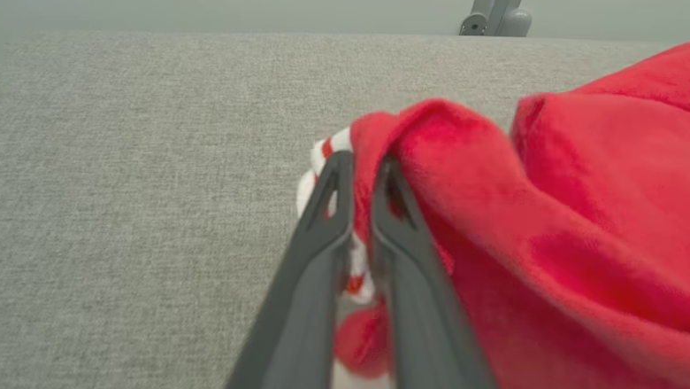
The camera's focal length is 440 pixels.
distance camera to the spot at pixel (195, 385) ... 130 millimetres
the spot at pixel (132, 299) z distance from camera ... 145 millimetres
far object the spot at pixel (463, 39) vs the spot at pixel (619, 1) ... the spot at pixel (619, 1)
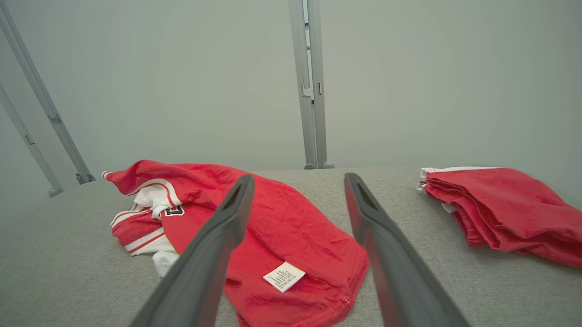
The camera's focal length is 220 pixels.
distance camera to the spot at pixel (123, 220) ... 313 millimetres
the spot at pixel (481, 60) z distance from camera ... 579 millimetres
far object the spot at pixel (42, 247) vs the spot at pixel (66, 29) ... the spot at pixel (66, 29)
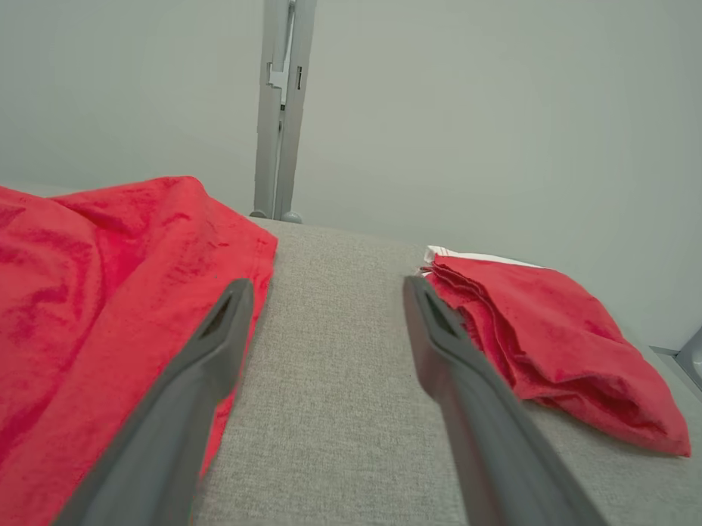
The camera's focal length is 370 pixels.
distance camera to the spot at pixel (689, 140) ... 680 millimetres
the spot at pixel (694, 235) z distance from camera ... 777 millimetres
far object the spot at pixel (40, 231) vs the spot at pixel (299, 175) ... the spot at pixel (299, 175)
